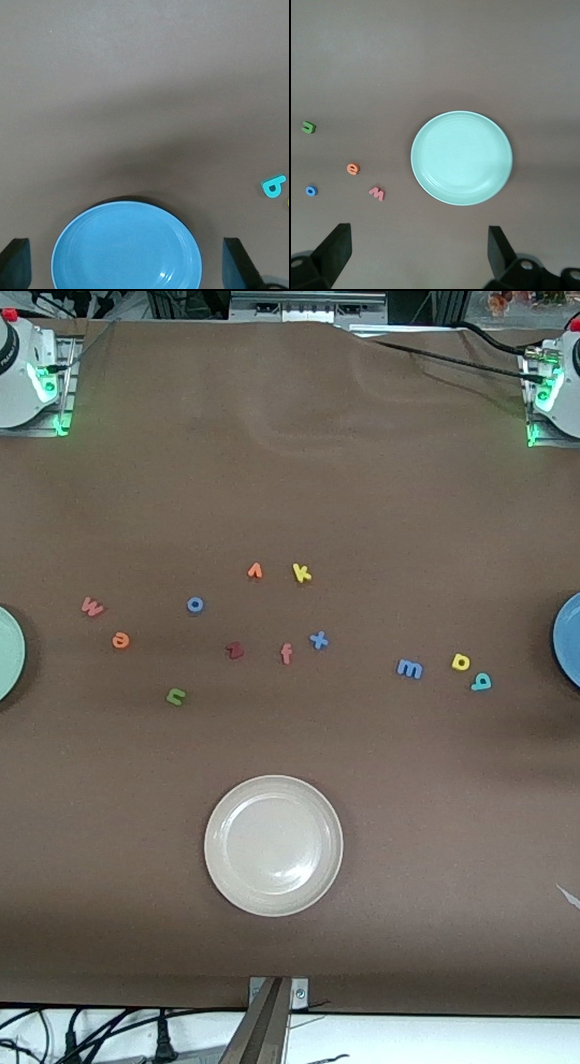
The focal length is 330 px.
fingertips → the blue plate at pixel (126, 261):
309 mm
